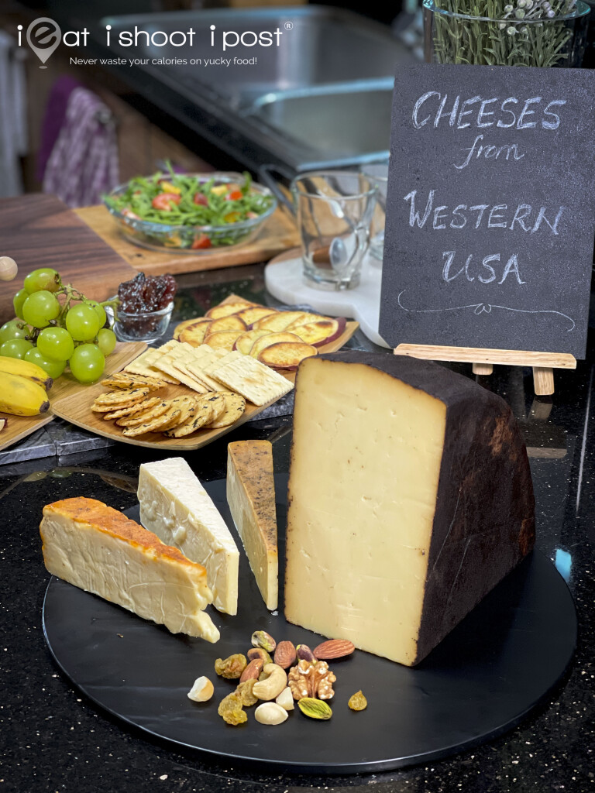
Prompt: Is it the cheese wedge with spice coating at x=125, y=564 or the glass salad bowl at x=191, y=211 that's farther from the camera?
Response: The glass salad bowl.

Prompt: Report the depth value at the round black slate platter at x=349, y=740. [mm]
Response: Around 815 mm.

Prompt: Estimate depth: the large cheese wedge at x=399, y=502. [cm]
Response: Depth: 85.8 cm.

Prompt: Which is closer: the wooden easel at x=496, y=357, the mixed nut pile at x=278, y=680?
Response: The mixed nut pile is nearer.

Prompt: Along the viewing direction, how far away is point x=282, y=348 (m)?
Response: 1.241 m, roughly.

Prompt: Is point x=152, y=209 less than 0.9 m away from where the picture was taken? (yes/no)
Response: No

